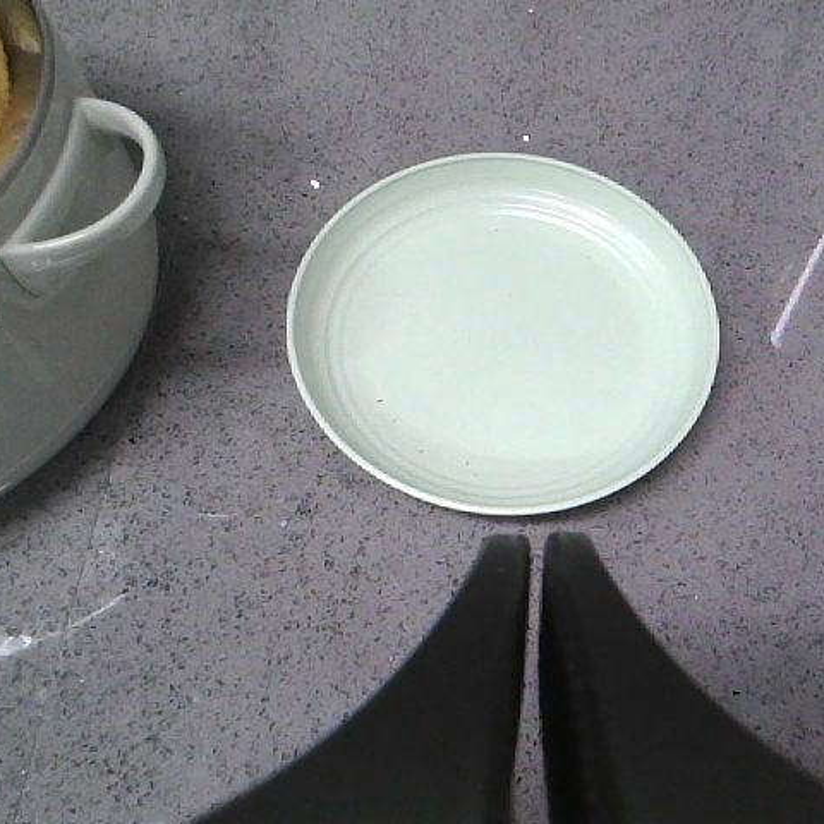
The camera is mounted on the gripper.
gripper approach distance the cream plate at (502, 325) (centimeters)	29.5
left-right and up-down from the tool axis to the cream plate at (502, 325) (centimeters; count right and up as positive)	-1.5, -4.9
